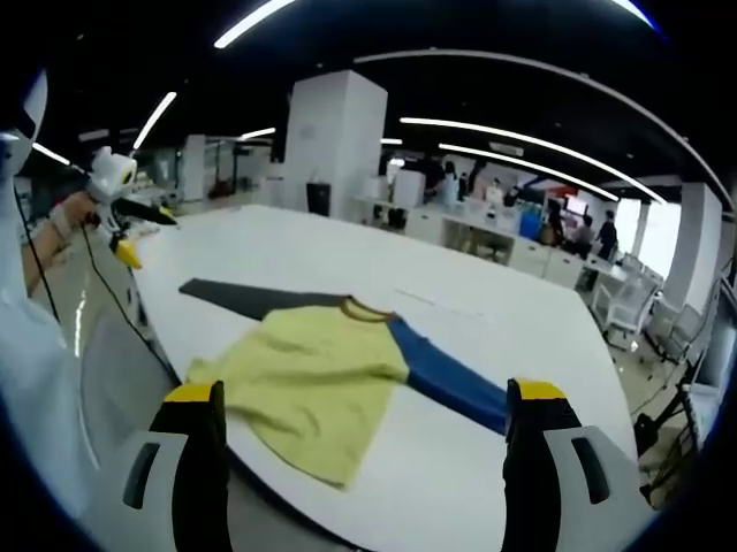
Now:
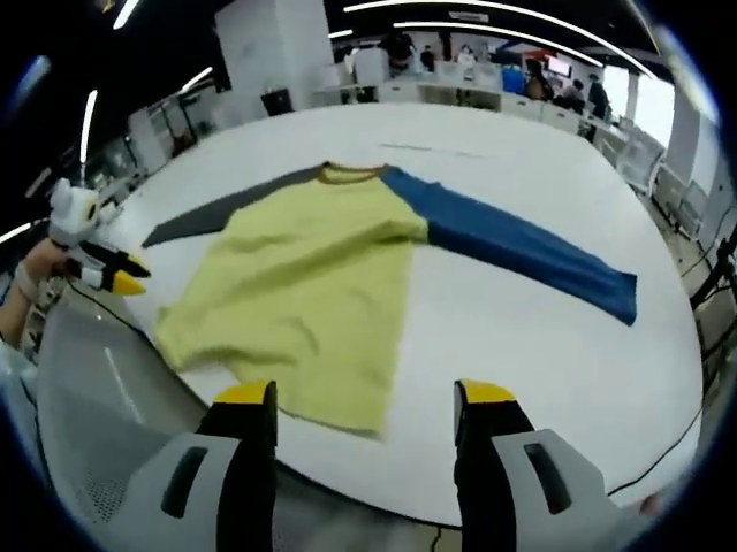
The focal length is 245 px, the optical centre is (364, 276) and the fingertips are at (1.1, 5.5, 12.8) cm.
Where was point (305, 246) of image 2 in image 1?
[323, 364]
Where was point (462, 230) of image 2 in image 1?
[434, 381]
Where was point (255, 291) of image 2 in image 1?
[281, 382]
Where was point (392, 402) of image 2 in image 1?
[358, 472]
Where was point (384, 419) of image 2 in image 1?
[350, 479]
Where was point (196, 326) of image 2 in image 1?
[230, 389]
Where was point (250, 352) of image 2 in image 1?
[270, 420]
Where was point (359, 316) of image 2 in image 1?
[350, 420]
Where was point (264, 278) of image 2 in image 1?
[289, 376]
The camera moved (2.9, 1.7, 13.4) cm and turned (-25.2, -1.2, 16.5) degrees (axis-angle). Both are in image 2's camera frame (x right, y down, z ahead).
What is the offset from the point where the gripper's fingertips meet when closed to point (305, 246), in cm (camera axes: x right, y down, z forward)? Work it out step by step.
In image 1: (323, 364)
Lens distortion: small
With the camera's turn undone = (323, 364) rotated by (25.2, 1.2, -16.5) degrees = (341, 261)
Parallax in x = 341 − 305 = 36 px
Pixels from centre = 341 − 364 = -23 px
Depth = (focal length × move right − pixels from centre × move ahead) ÷ parallax = (245 × 2.9 − (-23) × 13.4) ÷ 36 = (710.5 − (-308.2)) ÷ 36 = 1018.7 ÷ 36 = 28.3 cm
Right of the camera = (x − centre x) × depth ÷ focal length = (305 − 364) × 28.3 ÷ 245 = -6.8 cm
Down from the camera = (y − centre y) × depth ÷ focal length = (246 − 276) × 28.3 ÷ 245 = -3.5 cm
Offset = (right, down, depth) − fingertips = (-6.8, -3.5, 28.3) − (1.1, 5.5, 12.8) = (-7.9, -9.0, 15.5) cm
Between the fingers? no
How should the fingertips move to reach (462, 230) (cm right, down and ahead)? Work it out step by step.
In image 1: (434, 381)
Lens distortion: too large to triangulate
Depth by eye ≈ 25.9 cm
Right of the camera ≈ 11.2 cm
Down from the camera ≈ -5.2 cm
Offset = (right, down, depth) − fingertips = (11.2, -5.2, 25.9) − (1.1, 5.5, 12.8) = (10.1, -10.7, 13.1) cm
Between the fingers? no
